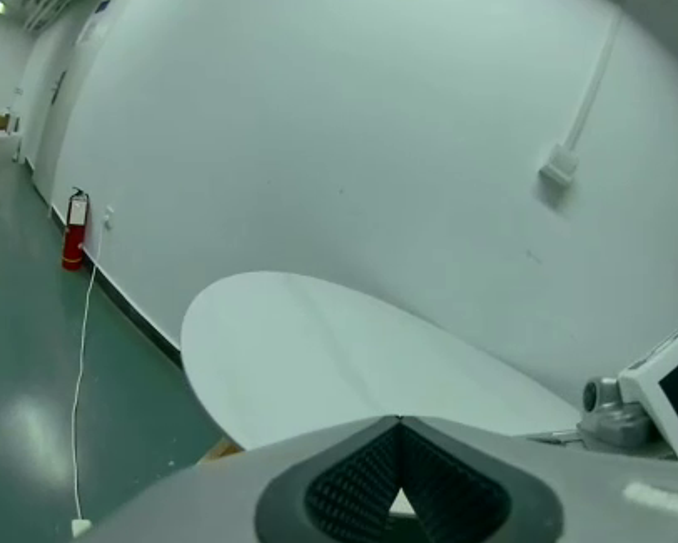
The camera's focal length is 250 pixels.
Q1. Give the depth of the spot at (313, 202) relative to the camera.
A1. approx. 77.0 cm

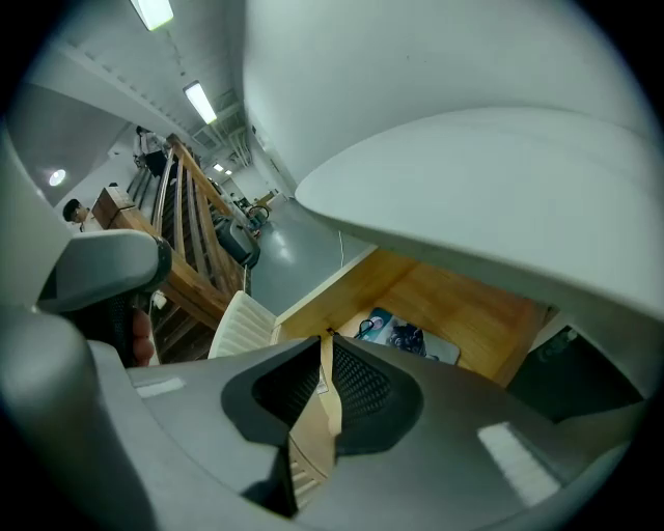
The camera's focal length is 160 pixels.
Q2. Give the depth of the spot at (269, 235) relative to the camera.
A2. approx. 252.4 cm

